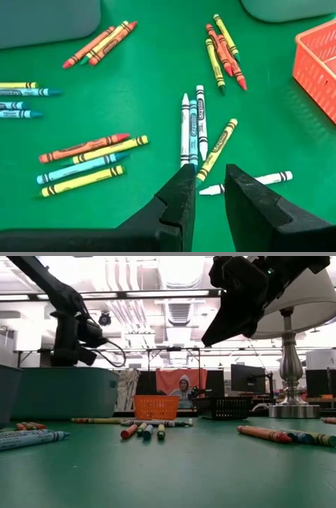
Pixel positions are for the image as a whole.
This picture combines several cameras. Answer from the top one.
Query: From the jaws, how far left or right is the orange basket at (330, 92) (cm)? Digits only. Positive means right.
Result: 13.2
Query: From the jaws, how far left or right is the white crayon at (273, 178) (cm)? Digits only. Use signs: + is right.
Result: 7.0
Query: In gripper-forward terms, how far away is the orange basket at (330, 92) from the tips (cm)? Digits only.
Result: 15.7
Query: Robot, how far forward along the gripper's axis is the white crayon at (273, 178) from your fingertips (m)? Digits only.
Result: 0.117
